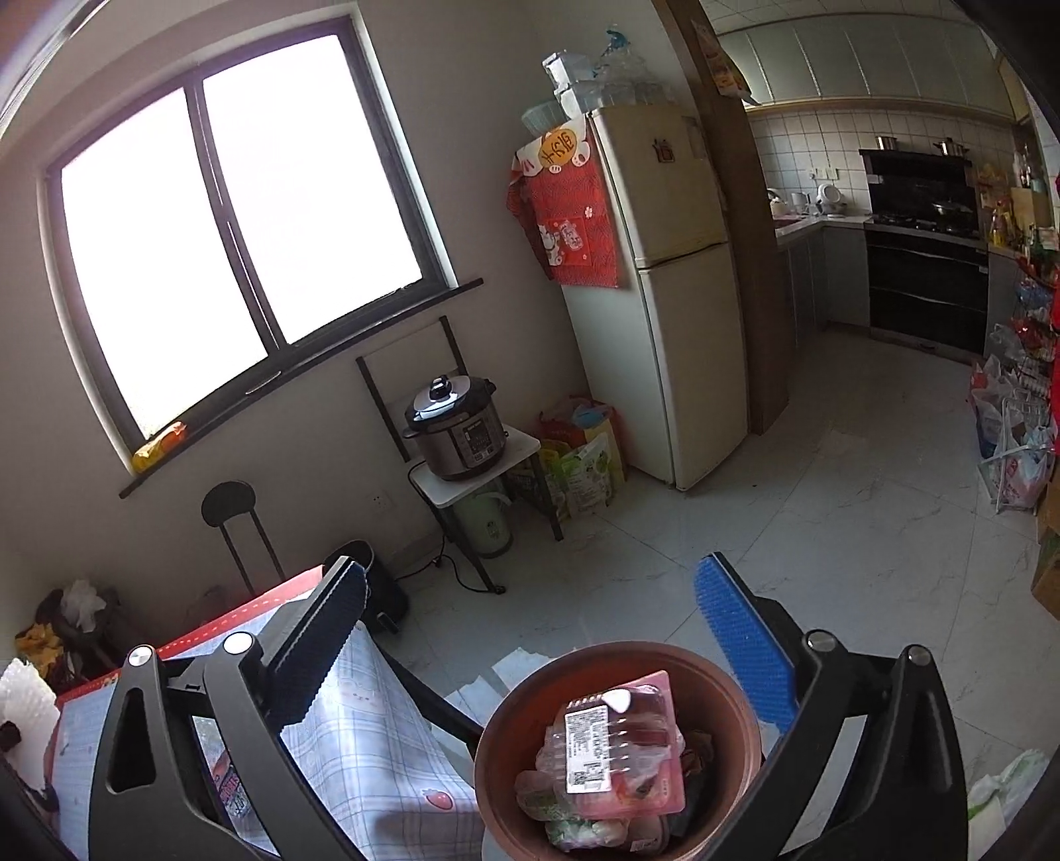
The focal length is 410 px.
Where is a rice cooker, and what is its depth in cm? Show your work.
Pixel: (454, 422)
Opposite edges: (441, 376), (463, 478)
Apparent span = √((463 − 441)² + (478 − 376)²) = 104 px
True span ≈ 31.7 cm
Depth = focal length × true span ÷ apparent span = 410 × 31.7 ÷ 104 = 125.0 cm
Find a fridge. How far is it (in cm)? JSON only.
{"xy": [660, 342], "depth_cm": 119.8}
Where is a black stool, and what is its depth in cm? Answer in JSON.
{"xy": [233, 497], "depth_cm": 100.4}
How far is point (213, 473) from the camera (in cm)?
110.4
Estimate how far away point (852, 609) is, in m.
0.828
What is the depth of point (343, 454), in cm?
137.4
